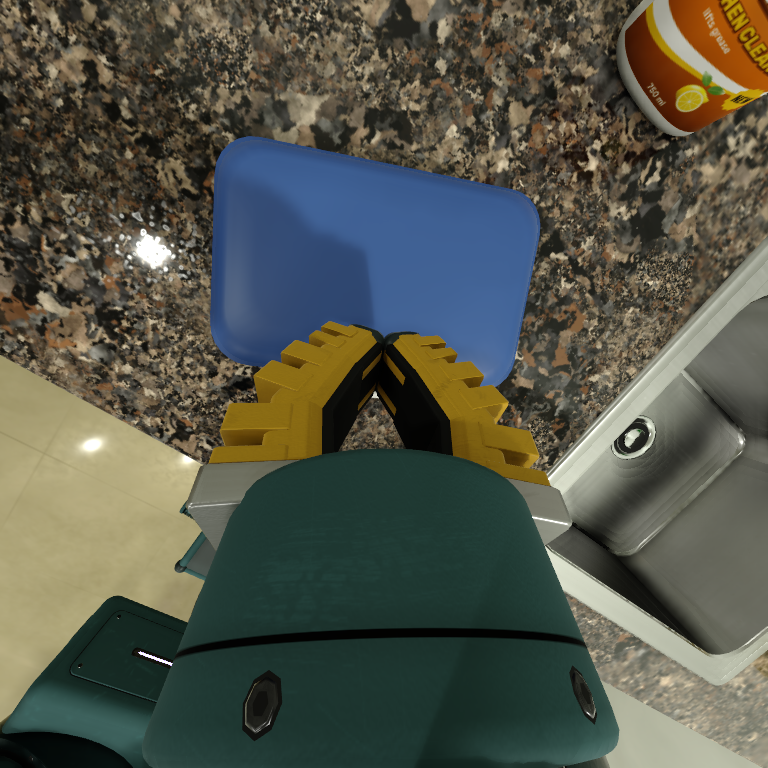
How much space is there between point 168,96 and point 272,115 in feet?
0.243

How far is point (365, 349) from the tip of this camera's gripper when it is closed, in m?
0.018

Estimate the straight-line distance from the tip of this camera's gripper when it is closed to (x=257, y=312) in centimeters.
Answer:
9.8

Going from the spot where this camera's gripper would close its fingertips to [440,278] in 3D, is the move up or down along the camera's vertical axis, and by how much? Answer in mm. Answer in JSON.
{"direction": "up", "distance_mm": 62}

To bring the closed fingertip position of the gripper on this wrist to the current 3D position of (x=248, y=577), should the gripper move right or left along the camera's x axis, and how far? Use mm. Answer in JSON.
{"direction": "left", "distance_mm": 16}

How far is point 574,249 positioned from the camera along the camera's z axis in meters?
0.257

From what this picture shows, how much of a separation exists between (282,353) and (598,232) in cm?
31.4

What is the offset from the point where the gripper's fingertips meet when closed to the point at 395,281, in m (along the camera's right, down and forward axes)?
(0.009, -0.059, 0.055)

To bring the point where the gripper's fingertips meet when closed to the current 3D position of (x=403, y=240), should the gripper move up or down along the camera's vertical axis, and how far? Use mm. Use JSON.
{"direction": "up", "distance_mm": 83}

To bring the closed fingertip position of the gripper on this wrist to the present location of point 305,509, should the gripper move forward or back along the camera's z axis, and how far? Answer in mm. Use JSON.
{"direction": "back", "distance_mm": 78}

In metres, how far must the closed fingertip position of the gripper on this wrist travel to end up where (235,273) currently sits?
0.114

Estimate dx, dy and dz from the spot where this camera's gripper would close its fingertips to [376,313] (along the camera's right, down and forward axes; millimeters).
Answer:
(-3, -40, 57)

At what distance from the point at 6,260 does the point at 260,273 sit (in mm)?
236

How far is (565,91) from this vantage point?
0.225m

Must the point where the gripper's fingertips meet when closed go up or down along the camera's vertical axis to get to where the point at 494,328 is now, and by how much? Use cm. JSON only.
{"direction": "up", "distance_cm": 3.2}

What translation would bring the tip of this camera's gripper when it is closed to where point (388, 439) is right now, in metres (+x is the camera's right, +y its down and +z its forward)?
(0.007, 0.063, 0.169)

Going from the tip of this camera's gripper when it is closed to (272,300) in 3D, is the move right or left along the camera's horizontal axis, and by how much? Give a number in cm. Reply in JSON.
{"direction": "left", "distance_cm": 6.6}

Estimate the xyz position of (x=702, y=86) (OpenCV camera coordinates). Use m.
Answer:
(0.228, -0.213, 0.197)

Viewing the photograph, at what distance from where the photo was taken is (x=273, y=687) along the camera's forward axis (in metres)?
0.027

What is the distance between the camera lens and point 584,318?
274mm
